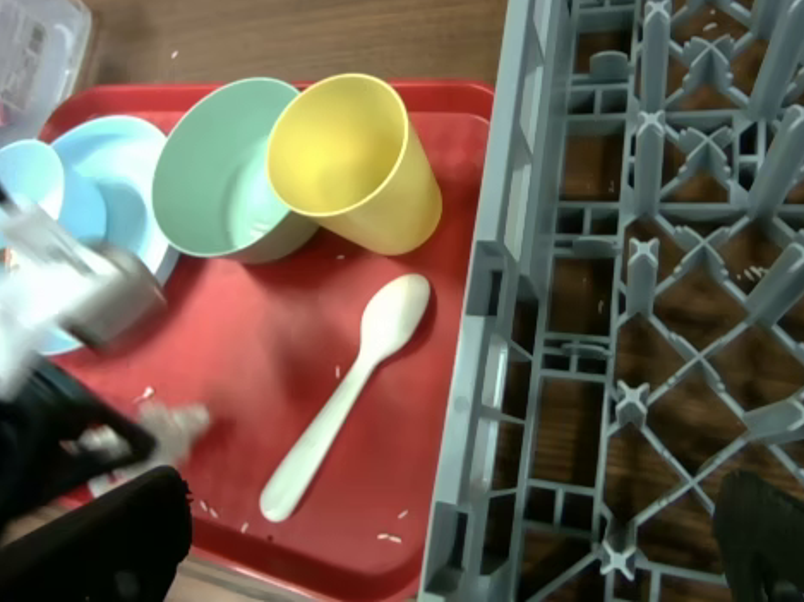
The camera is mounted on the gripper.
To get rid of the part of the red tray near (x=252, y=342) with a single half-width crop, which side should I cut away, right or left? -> left
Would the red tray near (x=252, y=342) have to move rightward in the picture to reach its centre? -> yes
